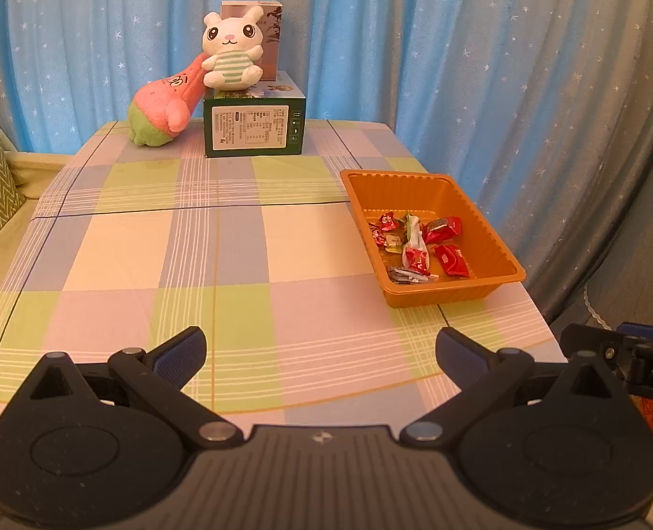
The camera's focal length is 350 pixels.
the depth at point [450, 191] in centimetres?
Answer:
Roughly 60.0 cm.
the depth at point [175, 71] in centimetres?
Answer:
Roughly 90.8 cm.
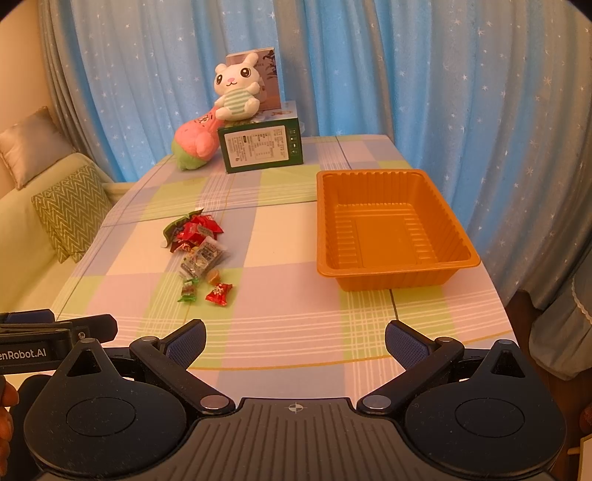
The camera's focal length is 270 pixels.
the depth at point [234, 101] in centimetres?
Answer:
Roughly 61.0 cm.
the depth at point [526, 251] in centimetres?
Answer:
Roughly 88.6 cm.
